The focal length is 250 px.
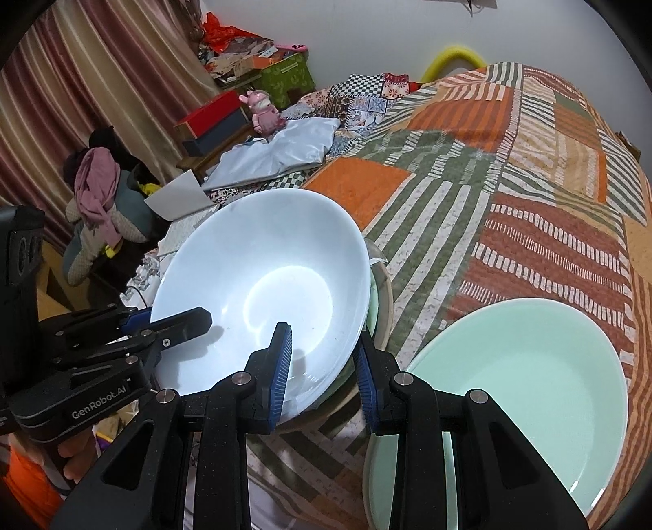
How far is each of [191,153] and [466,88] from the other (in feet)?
3.439

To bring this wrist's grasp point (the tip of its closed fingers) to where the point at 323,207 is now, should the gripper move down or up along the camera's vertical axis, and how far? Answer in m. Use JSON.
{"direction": "up", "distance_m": 0.073}

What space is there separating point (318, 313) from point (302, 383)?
44 mm

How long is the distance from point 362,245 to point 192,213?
27.00 inches

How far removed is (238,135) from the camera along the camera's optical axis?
3.028 feet

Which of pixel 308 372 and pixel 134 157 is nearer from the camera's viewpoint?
pixel 308 372

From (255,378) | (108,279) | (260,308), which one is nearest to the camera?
(255,378)

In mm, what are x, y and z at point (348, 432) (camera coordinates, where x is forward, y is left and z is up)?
(137, -19, -104)

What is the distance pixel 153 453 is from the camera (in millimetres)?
41

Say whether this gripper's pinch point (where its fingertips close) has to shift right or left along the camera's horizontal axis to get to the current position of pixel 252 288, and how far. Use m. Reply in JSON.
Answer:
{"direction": "left", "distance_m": 0.049}

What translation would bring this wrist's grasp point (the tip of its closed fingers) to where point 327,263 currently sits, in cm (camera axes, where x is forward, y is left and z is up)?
(2.3, -0.5, 4.1)

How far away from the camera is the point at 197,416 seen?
0.203 feet

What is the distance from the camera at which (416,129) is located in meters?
0.342

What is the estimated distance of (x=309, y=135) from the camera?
0.692 metres

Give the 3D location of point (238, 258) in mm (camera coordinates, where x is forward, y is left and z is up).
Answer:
(178, 58, 9)

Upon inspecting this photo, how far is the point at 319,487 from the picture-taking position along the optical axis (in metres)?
0.113

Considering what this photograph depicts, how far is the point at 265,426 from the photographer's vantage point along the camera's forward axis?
0.206ft

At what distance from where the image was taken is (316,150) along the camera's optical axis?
59.7cm

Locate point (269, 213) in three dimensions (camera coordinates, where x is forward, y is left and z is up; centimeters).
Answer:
(16.6, 3.3, 3.9)

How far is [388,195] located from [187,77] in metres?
1.672

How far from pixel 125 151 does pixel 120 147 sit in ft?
0.224

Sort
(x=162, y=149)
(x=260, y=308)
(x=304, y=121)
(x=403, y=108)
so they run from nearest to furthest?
(x=260, y=308)
(x=403, y=108)
(x=304, y=121)
(x=162, y=149)

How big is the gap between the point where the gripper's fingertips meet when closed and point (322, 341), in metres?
0.011

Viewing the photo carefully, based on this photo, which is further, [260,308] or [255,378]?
[260,308]

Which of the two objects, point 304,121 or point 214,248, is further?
point 304,121

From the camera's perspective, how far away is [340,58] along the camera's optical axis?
120.0cm

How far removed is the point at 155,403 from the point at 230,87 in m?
1.726
